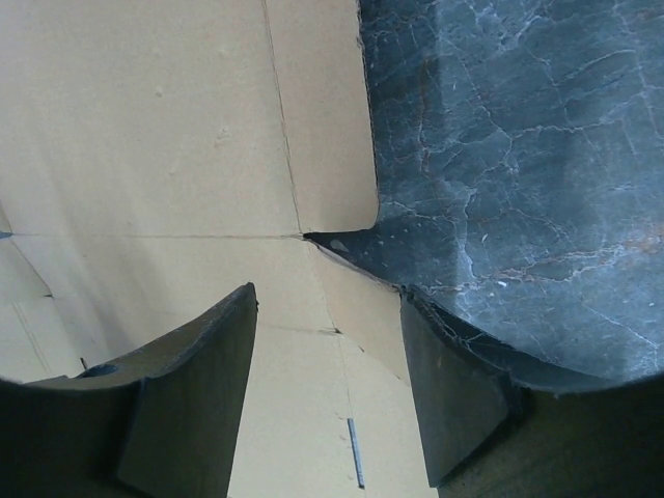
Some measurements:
Please report the distance between the lens and the spot at (x=383, y=127).
(A) 165 millimetres (B) 353 millimetres
Answer:
A
For this image, is the camera closer to the spot at (x=543, y=185) or not, when compared with the spot at (x=348, y=239)?
(A) No (B) Yes
Answer:
B
Which is closest to the camera between the spot at (x=101, y=269) and the spot at (x=403, y=27)?
(A) the spot at (x=101, y=269) (B) the spot at (x=403, y=27)
Answer:
B
How far from the spot at (x=383, y=127) is the spot at (x=101, y=269)?
(A) 346 millimetres (B) 226 millimetres (C) 814 millimetres (D) 531 millimetres
Answer:
B
Looking from the camera, how much further away is the spot at (x=377, y=338) than the spot at (x=448, y=448)?
(A) 94 millimetres (B) 45 millimetres
Answer:
A
